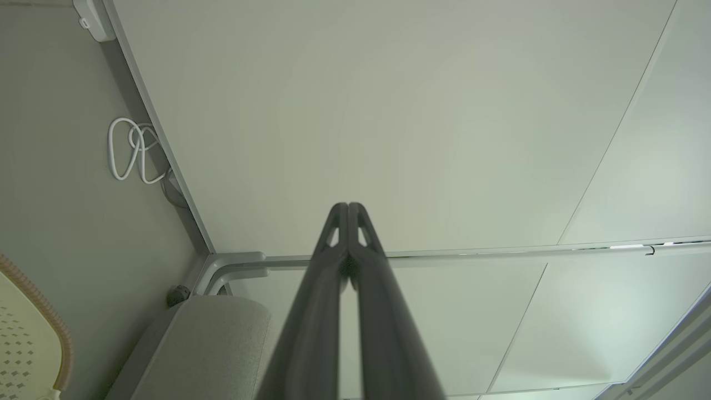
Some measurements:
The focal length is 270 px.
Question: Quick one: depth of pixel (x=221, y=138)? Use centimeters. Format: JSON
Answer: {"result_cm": 68.2}

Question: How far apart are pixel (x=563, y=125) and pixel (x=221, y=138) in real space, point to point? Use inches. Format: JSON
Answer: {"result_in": 34.1}

